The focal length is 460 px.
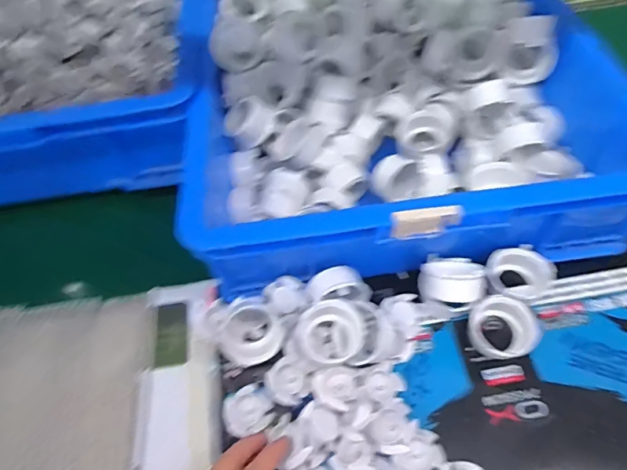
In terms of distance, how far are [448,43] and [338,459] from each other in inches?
17.53

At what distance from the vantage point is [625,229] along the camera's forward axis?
0.435 meters

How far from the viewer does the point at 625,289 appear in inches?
17.08

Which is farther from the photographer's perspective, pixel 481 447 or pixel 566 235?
pixel 566 235

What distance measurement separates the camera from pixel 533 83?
50.7 cm

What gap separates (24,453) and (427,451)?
13.63 inches

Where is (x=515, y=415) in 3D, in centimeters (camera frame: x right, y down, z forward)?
(17.1, 15.3, 38.2)

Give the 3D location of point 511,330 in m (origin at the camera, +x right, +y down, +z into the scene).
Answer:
(0.181, 0.087, 0.413)

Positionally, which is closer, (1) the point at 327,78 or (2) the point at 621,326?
(2) the point at 621,326

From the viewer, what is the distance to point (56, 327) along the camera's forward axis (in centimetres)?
46.2

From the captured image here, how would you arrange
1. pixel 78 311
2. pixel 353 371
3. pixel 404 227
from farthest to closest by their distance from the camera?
1. pixel 78 311
2. pixel 353 371
3. pixel 404 227

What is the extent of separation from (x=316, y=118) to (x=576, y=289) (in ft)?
1.062

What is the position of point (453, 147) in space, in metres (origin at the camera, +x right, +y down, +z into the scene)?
(0.159, -0.100, 0.517)

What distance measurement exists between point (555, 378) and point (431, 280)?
13.5cm

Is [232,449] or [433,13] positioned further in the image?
[433,13]

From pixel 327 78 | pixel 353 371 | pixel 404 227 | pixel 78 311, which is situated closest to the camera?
pixel 404 227

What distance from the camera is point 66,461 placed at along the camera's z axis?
0.398m

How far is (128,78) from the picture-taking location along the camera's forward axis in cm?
52.4

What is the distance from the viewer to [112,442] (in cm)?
40.4

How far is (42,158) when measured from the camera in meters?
0.527

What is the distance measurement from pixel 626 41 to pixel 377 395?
36.03 inches

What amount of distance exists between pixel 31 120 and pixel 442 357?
0.461 meters

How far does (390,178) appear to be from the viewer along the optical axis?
47.9 cm
